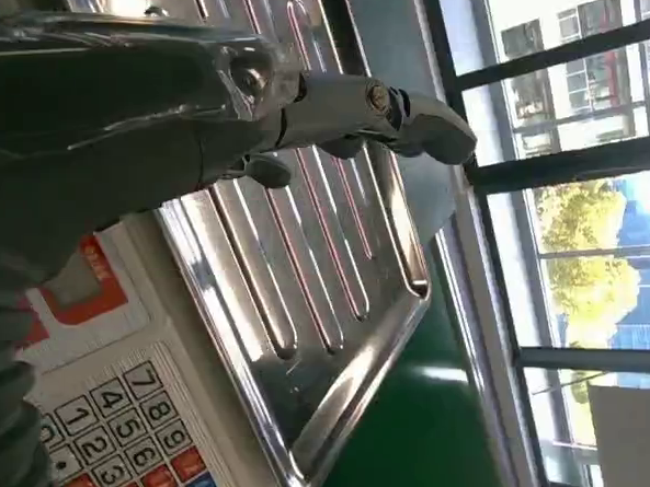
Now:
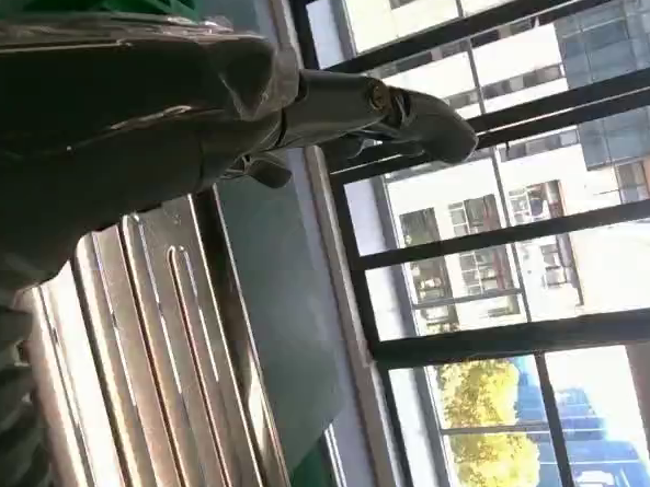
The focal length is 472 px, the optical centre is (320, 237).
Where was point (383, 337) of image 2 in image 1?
[480, 162]
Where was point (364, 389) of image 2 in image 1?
[457, 220]
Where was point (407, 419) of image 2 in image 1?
[504, 245]
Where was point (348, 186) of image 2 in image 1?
[439, 2]
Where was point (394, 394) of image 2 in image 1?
[491, 220]
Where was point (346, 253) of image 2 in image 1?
[438, 80]
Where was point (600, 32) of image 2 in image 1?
out of view
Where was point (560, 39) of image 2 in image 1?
out of view
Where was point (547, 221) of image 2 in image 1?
out of view
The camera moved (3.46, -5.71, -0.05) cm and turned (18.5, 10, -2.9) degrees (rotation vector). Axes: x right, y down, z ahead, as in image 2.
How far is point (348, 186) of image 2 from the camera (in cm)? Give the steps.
In image 1: (439, 2)
Lens distortion: small
Without the rotation = (439, 2) rotated by (-18.5, -10, 2.9) degrees = (353, 178)
Parallax in y = 178 - 186 = -8 px, too small to triangulate
Depth by eye ~ 253.2 cm
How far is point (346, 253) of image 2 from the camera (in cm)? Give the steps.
In image 1: (438, 80)
Lens distortion: small
Without the rotation = (438, 80) rotated by (-18.5, -10, 2.9) degrees = (353, 244)
Parallax in y = 244 - 253 = -9 px, too small to triangulate
Depth by eye ~ 250.8 cm
